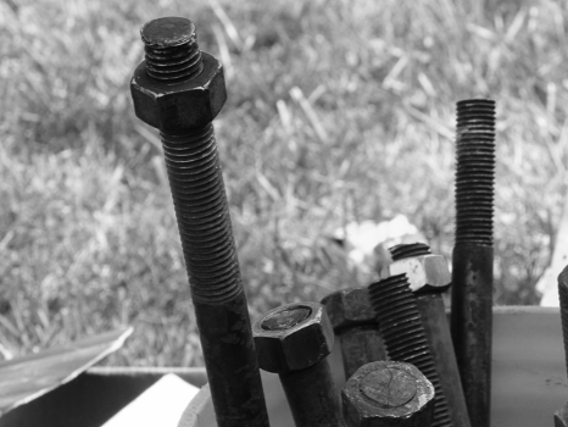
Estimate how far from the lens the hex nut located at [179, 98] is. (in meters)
0.744 meters from the camera.
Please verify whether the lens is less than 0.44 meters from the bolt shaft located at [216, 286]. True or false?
False.
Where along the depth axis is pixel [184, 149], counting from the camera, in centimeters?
I'd say 77.2 centimeters.
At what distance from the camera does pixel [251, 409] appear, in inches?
Estimated at 33.2 inches.
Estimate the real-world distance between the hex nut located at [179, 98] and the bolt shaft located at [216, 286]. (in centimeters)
Somewhere around 10.0 centimeters.
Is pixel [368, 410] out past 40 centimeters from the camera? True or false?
True.
